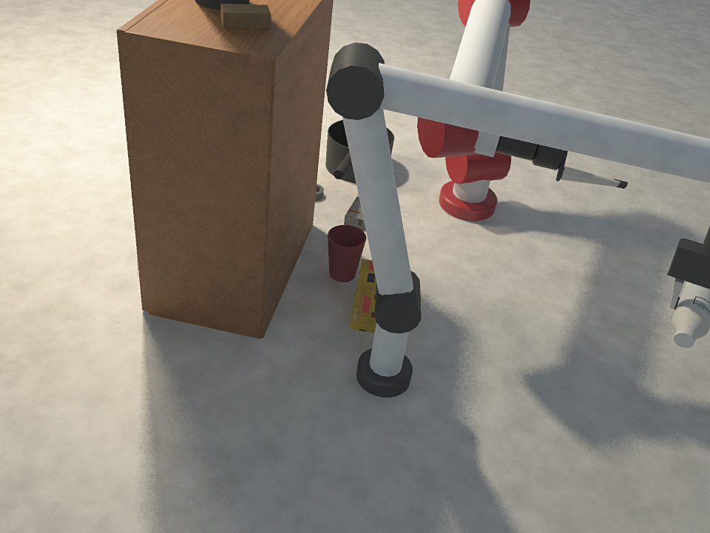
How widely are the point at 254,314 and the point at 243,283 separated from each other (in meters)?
0.071

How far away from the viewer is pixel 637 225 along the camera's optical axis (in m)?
1.809

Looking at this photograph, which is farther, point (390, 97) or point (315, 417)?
point (315, 417)

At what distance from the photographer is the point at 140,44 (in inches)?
40.89

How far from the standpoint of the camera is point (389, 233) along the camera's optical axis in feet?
3.522

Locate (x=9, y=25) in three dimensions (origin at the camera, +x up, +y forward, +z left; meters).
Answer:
(0.785, 2.358, 1.128)

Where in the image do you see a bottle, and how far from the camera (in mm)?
[691, 315], 1132 mm

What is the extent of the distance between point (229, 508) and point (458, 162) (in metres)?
0.964

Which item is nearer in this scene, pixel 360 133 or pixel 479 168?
pixel 360 133

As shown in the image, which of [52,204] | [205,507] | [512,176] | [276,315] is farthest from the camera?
[512,176]

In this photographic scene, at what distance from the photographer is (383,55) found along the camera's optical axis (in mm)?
2514

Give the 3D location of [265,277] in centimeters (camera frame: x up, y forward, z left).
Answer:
(-1.9, 125.6, 15.6)

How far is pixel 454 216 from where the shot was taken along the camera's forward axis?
1744 mm

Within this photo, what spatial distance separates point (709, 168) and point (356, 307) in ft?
2.125

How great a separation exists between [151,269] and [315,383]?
35.6cm

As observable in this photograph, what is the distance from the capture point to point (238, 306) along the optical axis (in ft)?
4.280

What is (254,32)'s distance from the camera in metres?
1.085

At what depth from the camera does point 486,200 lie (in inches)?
69.13
